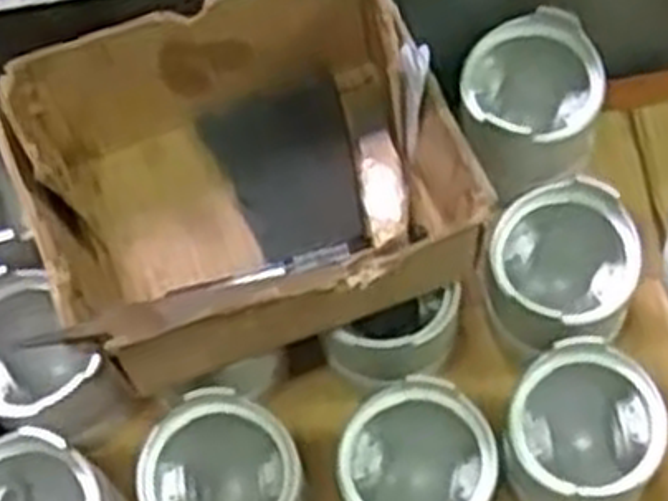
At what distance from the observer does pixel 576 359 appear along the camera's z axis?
66.1 cm

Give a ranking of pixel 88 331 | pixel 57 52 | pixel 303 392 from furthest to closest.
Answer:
pixel 303 392, pixel 57 52, pixel 88 331

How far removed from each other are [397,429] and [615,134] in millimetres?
257

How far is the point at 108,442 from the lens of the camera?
741mm

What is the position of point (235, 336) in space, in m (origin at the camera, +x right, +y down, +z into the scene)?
(-0.048, 0.042, 0.607)

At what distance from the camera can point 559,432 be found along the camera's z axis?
2.266 ft

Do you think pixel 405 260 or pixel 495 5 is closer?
pixel 405 260

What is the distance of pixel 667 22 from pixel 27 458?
470mm

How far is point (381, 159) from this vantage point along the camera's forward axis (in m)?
0.693

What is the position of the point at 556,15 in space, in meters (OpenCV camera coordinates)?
(0.134, -0.141, 0.748)

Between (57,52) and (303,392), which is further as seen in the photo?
(303,392)

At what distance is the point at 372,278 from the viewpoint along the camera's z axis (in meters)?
0.594

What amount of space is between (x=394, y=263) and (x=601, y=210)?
168 mm

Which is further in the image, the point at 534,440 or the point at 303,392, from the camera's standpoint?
the point at 303,392

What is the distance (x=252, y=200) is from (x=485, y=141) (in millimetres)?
144

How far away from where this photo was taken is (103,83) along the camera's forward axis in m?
0.671

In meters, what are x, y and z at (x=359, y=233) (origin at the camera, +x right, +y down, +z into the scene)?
(0.014, -0.009, 0.669)

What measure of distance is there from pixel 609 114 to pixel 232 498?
0.346 m

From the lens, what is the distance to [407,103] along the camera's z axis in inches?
25.81

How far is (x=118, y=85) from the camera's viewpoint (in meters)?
0.677

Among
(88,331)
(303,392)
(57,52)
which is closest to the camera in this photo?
(88,331)

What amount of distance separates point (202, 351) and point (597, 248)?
0.831ft

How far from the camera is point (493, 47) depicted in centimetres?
75.6
